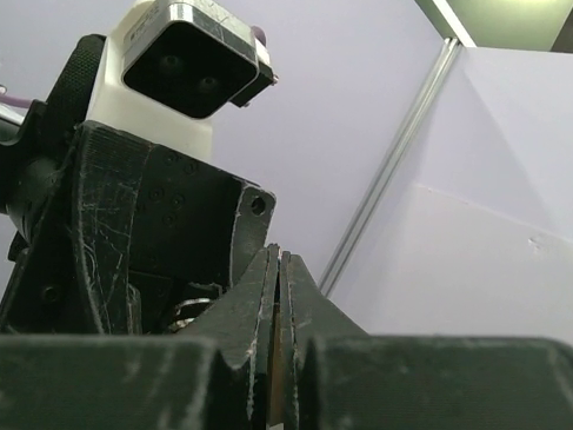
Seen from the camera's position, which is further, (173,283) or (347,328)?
(173,283)

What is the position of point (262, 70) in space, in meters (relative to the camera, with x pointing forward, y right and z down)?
(0.191, -0.010, -0.060)

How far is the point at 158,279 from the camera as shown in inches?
7.50

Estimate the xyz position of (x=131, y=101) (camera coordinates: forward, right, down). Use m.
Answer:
(0.191, -0.065, -0.047)

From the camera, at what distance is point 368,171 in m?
1.033

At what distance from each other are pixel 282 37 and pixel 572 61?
54.2 centimetres

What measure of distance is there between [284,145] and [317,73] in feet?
0.494

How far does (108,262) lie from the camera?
15.2cm

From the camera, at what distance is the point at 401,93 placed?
1018mm

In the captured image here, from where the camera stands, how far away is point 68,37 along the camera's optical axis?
614 mm

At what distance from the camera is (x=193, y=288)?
197 millimetres

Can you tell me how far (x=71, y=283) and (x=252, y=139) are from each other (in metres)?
0.685

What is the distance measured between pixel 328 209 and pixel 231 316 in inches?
35.89

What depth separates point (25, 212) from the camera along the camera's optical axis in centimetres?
21.9

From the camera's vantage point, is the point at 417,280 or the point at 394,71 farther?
the point at 394,71

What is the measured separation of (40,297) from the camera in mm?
165

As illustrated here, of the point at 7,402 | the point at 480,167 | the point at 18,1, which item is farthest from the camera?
the point at 480,167

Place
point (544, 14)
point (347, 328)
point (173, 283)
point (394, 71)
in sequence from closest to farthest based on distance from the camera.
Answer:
point (347, 328)
point (173, 283)
point (394, 71)
point (544, 14)

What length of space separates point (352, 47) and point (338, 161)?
0.755ft

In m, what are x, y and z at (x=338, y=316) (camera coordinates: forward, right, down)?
(0.091, 0.010, 0.020)

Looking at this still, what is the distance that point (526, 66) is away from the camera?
0.908 metres

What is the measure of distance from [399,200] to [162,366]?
3.352 feet

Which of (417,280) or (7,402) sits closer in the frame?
(7,402)
